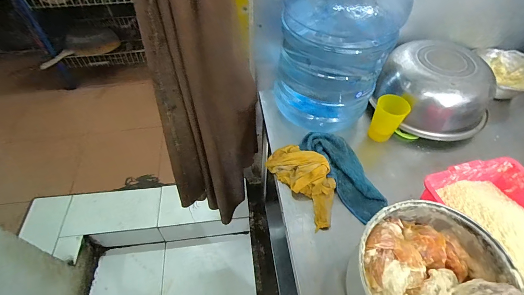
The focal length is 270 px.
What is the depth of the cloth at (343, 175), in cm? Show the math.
Endpoints: (311, 131), (375, 213)
True size ≈ 25.4 cm
Apparent size = sqrt((375 - 311)^2 + (213 - 131)^2) = 104 px
Depth = focal length * true size / apparent size = 270 * 25.4 / 104 = 65.9 cm
